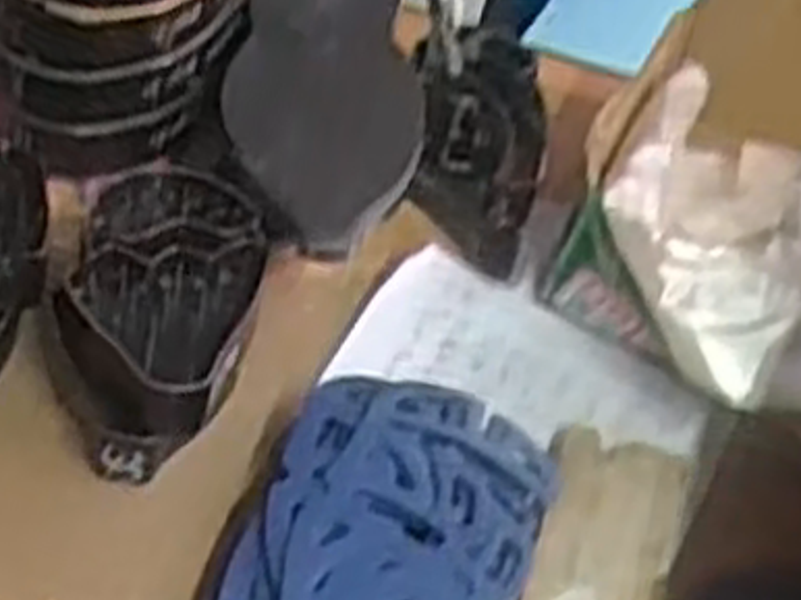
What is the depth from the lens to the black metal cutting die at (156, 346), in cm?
82.6
